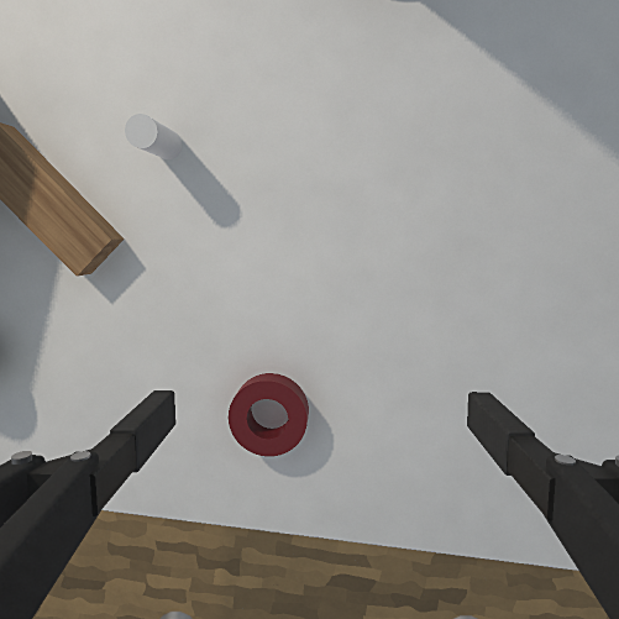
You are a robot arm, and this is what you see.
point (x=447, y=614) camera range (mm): 1390
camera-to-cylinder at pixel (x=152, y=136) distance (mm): 293
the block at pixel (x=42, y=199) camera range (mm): 332
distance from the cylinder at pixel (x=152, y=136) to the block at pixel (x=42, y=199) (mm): 106
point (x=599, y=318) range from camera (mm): 339
